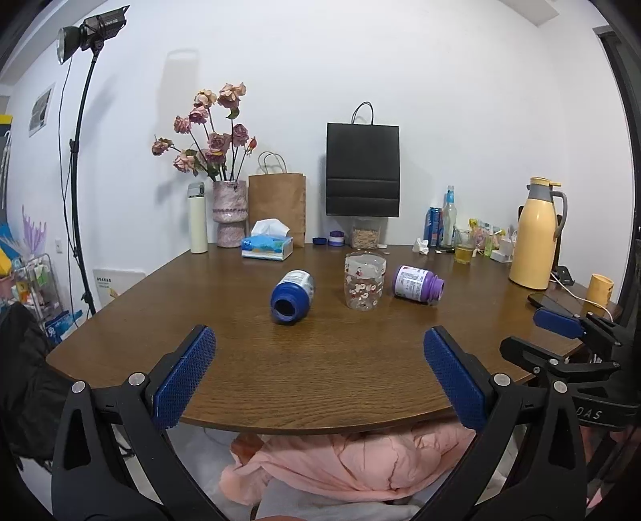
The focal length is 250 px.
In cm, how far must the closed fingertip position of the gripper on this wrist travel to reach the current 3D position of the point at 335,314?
29.2

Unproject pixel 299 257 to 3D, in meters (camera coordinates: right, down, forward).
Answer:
(-0.058, 0.005, 0.760)

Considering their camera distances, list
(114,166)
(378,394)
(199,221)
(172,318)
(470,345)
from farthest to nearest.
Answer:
(114,166) → (199,221) → (172,318) → (470,345) → (378,394)

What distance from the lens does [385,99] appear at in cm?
82.1

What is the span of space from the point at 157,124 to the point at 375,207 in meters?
0.976

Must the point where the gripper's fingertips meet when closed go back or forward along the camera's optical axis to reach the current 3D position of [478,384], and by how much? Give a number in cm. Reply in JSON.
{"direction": "back", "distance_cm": 6.9}

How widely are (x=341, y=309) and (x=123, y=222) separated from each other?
1083mm

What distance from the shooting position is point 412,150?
88.2 centimetres

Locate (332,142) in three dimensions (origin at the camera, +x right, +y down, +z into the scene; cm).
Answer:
(4.6, -37.7, 76.3)

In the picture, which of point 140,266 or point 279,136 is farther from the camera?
point 140,266

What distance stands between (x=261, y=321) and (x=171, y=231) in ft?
2.564

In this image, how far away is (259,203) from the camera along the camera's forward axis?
0.861 metres

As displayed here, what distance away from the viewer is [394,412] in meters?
0.205

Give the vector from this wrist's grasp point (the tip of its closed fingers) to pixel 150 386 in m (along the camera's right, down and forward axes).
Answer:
(-0.056, 0.009, -0.071)

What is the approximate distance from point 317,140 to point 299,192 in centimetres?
21.7

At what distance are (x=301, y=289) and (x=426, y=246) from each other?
2.074 ft

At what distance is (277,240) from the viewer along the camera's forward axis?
71.1 centimetres

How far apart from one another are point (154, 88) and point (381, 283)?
1207mm

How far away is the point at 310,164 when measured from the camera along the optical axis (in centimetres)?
88.4

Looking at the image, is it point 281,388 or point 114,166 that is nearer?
point 281,388

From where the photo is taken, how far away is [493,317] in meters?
0.378

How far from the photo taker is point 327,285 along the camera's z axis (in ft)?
1.782

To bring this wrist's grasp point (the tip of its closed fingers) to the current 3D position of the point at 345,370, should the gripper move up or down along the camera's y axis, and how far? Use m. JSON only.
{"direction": "down", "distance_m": 0.105}

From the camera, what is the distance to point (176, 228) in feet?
2.990

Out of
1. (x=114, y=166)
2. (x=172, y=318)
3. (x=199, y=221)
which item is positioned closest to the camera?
(x=172, y=318)

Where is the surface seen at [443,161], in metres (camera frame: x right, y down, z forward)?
(0.526, -0.396, 0.894)

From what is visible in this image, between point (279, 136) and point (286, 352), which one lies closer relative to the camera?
point (286, 352)
